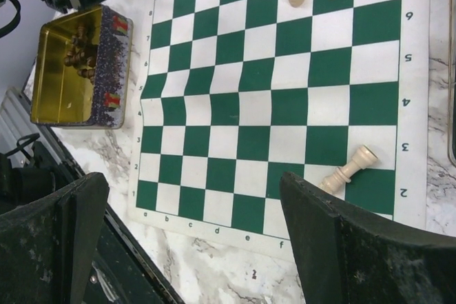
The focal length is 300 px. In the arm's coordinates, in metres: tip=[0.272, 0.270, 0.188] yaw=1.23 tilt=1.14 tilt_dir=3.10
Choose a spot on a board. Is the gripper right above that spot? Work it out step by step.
Board: pixel (254, 105)
Going straight down, the gripper lands at: (296, 185)
Gap right in the picture ≈ -0.038 m
Gap up in the picture ≈ 0.086 m
Picture right, in the arm's axes = (cos(yaw), sin(yaw)) = (cos(1.23), sin(1.23)) = (0.334, 0.942)
Picture up, in the arm's axes = (-sin(yaw), cos(yaw)) = (-0.942, 0.334)
Move = gap right · picture right + gap up · picture up = -0.038 · (0.334, 0.942) + 0.086 · (-0.942, 0.334) = (-0.094, -0.007) m
Goal = tip + move = (0.272, 0.270) + (-0.094, -0.007) = (0.178, 0.263) m
Length of the move = √((-0.094)² + (-0.007)²) = 0.094 m
Lined up (within 0.02 m)? 0.094 ≥ 0.02, so no
